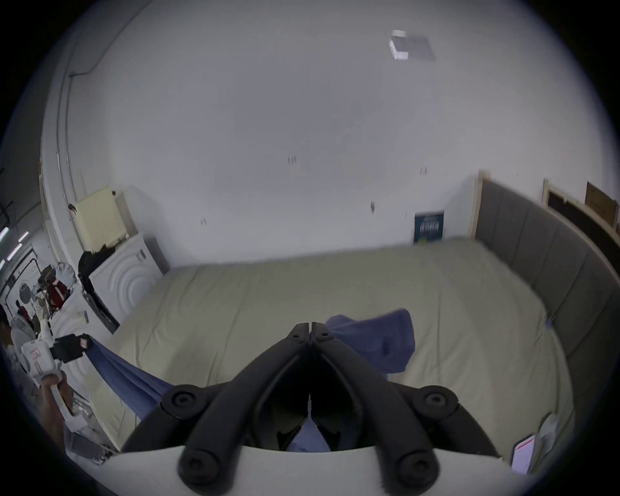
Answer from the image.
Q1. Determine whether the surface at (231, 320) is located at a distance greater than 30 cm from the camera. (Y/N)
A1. Y.

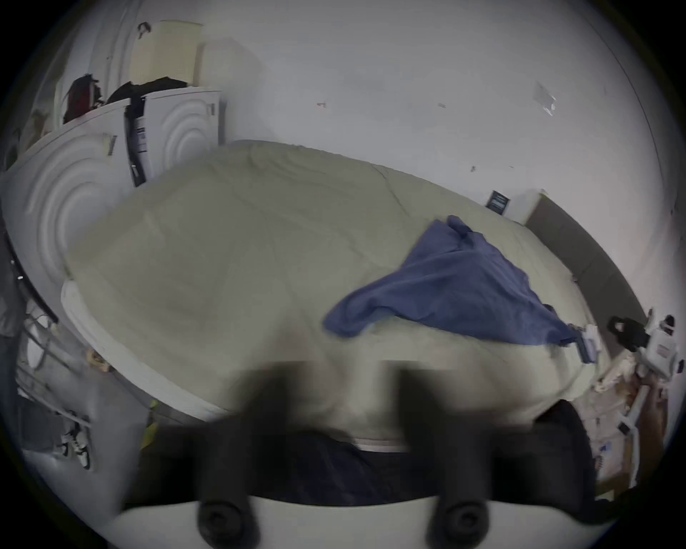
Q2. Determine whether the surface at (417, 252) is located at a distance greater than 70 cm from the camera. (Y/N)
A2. N.

